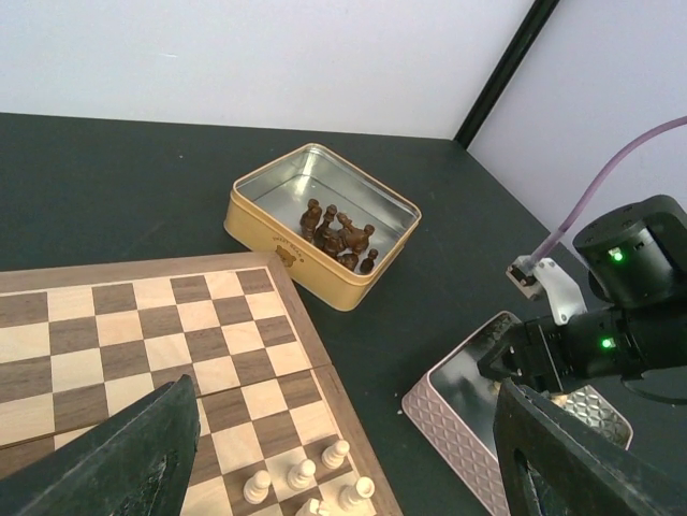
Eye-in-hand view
- point (493, 120) camera range: 90 centimeters
- point (500, 324) minus point (311, 385) depth: 14 centimeters
- greater camera distance (point (573, 302), point (599, 271)): Point (573, 302)
- distance between point (599, 271) and point (68, 400): 39 centimeters
